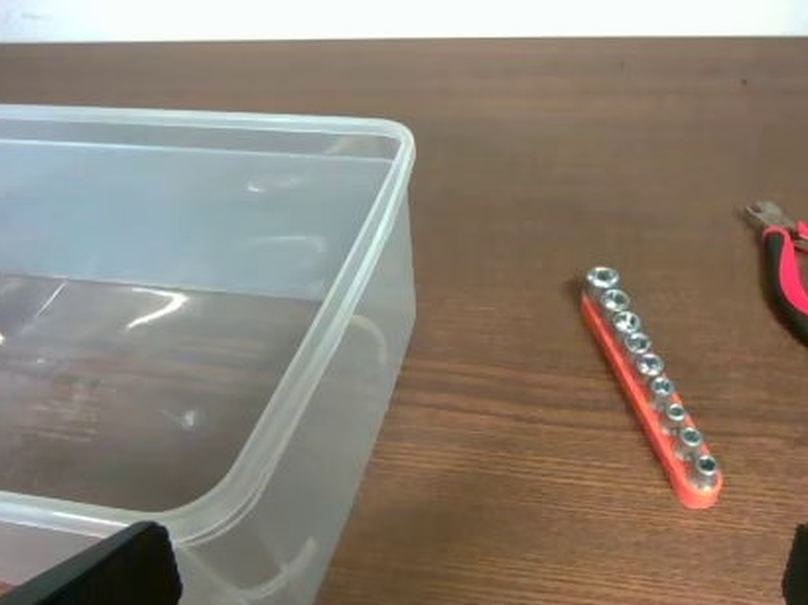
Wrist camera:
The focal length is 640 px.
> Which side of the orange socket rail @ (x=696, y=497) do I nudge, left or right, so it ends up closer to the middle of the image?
right
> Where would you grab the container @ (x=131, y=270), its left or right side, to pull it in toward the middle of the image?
right
